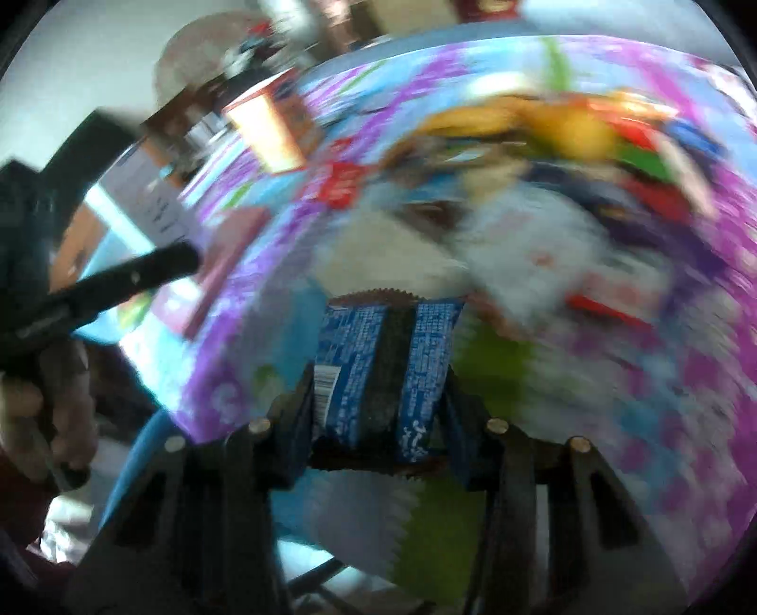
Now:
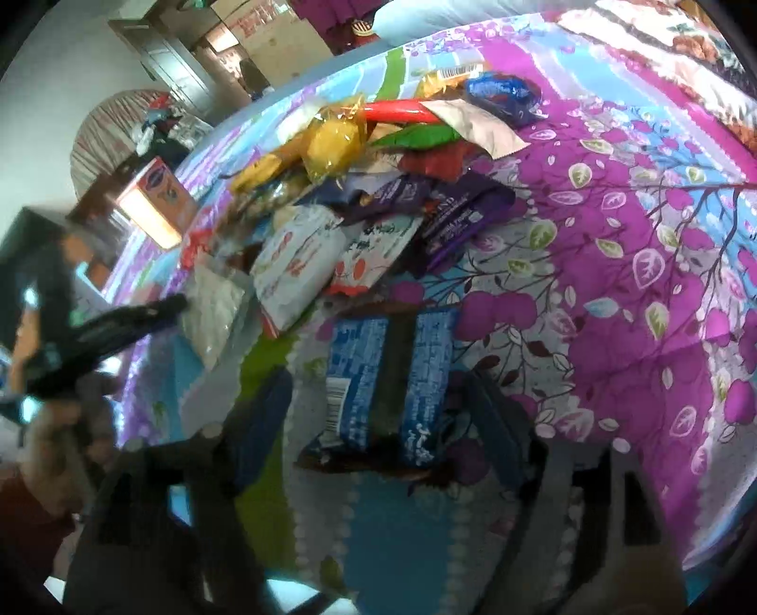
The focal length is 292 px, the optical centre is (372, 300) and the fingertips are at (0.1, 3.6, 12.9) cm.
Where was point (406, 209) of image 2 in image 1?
[662, 247]
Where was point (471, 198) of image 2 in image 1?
[696, 256]
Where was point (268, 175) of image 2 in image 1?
[480, 131]
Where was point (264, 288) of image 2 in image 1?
[485, 266]
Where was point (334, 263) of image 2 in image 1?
[588, 272]
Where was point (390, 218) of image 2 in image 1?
[648, 249]
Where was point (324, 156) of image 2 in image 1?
[579, 145]
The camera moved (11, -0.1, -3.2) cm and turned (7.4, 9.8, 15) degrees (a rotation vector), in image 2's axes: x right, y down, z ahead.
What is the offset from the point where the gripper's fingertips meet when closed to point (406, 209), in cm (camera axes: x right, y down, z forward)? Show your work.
Match in image 1: (662, 247)
Lens distortion: too large to triangulate
Depth by eye ≈ 15.9 cm
Right of the camera ≈ 1.9 cm
Down from the camera ≈ -5.1 cm
Offset = (right, down, depth) - fingertips = (1.9, -5.1, 15.9) - (0.1, 3.6, 12.9) = (1.8, -8.7, 3.0) cm
Would closing now pinch that exact spot? no
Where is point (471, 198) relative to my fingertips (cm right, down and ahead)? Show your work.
Match in image 1: (696, 256)
Lens distortion: too large to triangulate
Depth by eye ≈ 15.8 cm
Right of the camera ≈ 5.8 cm
Down from the camera ≈ -6.0 cm
Offset = (right, down, depth) - fingertips = (5.8, -6.0, 15.8) - (0.1, 3.6, 12.9) = (5.7, -9.6, 2.9) cm
Would closing now pinch that exact spot? no
